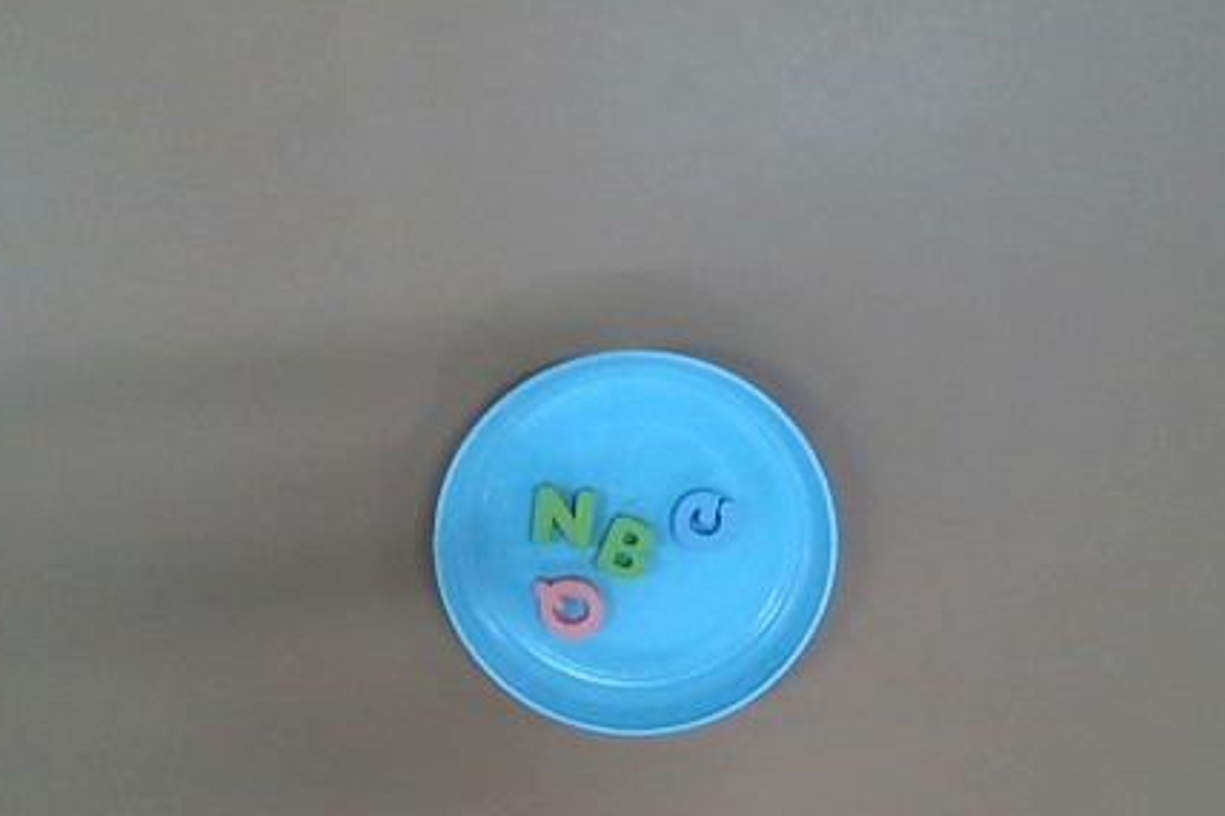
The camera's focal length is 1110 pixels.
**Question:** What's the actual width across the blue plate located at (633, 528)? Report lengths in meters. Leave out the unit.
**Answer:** 0.198

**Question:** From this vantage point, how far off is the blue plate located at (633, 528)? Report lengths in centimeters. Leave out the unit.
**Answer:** 55.9

